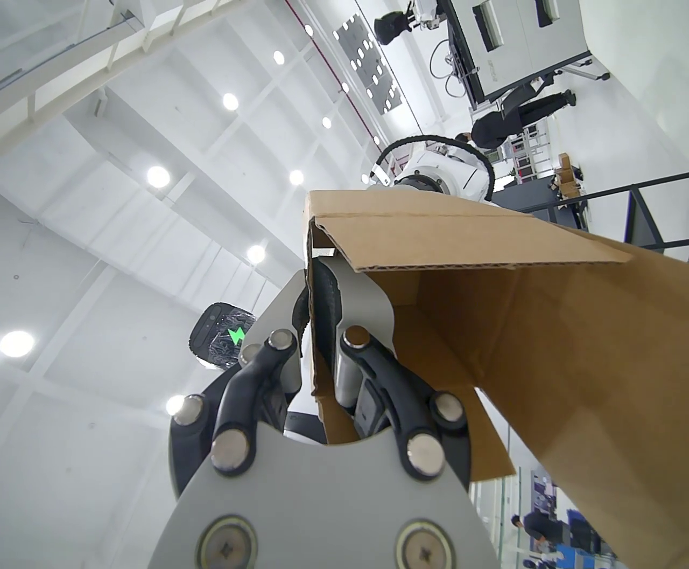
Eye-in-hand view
How far away does the spot at column 166, row 405 sit from the point where this was shot, in feet? -> ~9.7 ft.
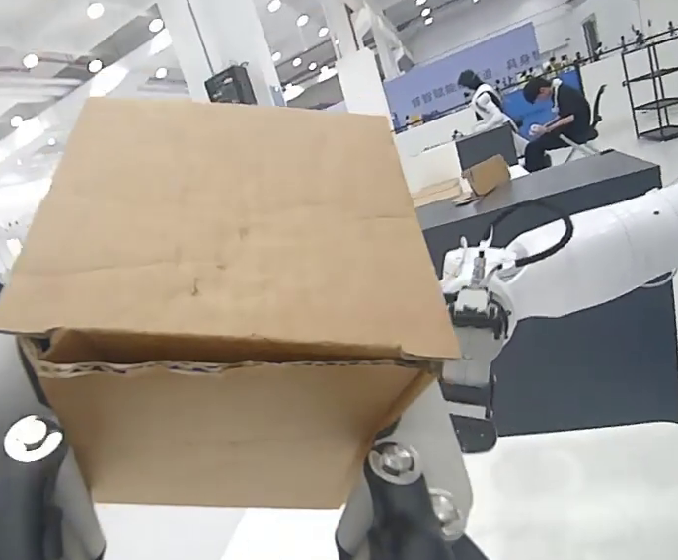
How far away does the spot at column 474, row 198 sit from the point where this was shot, in feet? -> ~4.6 ft.
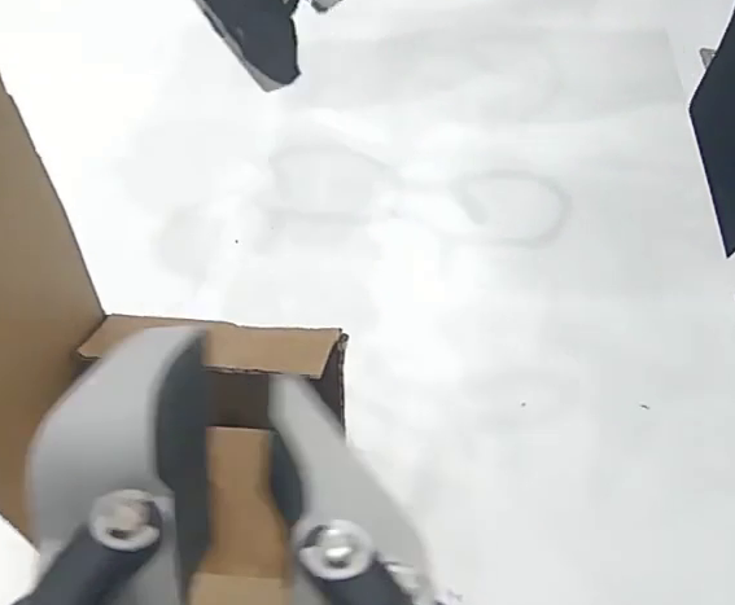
How far away does the spot at column 554, row 122 sit from the point where this was shot, in feet? -> ~1.4 ft.
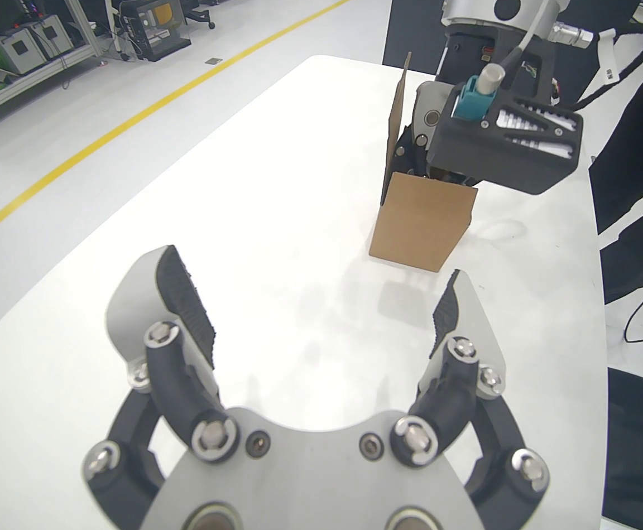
How far away does the brown carton at column 422, row 224 sit from the point where this was shot, in feet? -> ~0.8 ft.
